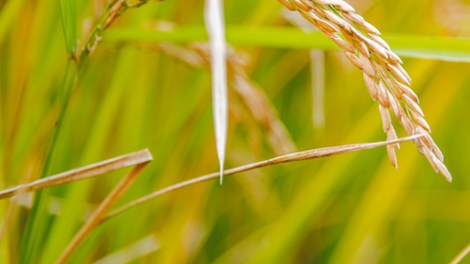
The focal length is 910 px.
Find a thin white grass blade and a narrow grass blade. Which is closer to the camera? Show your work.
Thin white grass blade: at (214, 40), depth ≈ 29.8 cm
Narrow grass blade: at (262, 164), depth ≈ 24.5 cm
Comparison: 24.5 < 29.8
Closer: narrow grass blade
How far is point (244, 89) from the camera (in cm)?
34.1
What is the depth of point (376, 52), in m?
0.225
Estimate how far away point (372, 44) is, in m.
0.225
